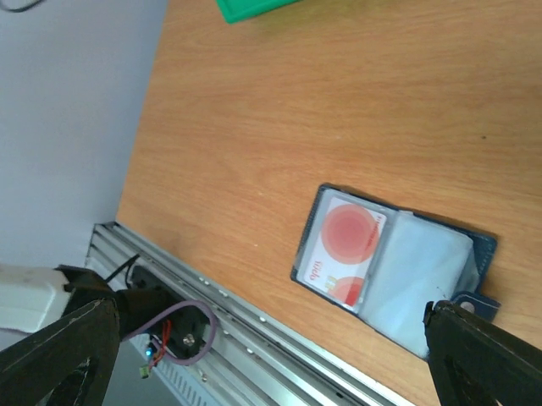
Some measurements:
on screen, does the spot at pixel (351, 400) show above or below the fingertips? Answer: Below.
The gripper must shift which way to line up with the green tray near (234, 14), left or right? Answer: Left.
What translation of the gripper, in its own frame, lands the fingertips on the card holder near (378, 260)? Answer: Right by 9.0 centimetres, then down by 9.4 centimetres, then forward by 15.8 centimetres.
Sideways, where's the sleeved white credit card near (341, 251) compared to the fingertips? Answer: Right by 6.3 centimetres.
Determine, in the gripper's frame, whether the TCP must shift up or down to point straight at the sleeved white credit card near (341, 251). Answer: Down.
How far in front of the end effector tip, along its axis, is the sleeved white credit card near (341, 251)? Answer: 17.9 centimetres.
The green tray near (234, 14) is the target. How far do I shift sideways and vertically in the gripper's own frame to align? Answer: Left by 4.9 centimetres, then up by 10.2 centimetres.
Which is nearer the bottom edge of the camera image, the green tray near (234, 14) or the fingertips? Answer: The fingertips.
